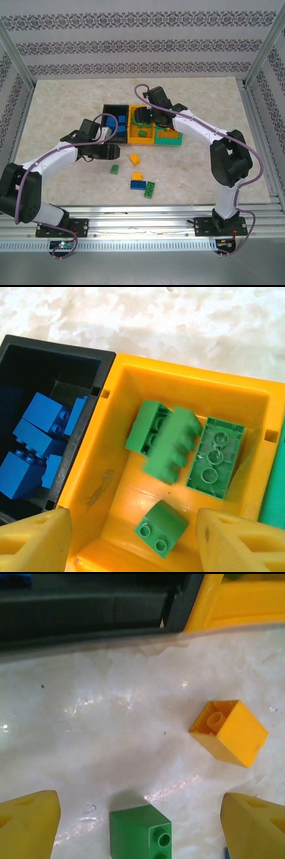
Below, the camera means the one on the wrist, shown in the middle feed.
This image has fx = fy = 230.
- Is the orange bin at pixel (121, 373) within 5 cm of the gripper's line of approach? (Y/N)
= Y
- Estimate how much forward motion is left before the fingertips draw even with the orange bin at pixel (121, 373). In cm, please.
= 10.7
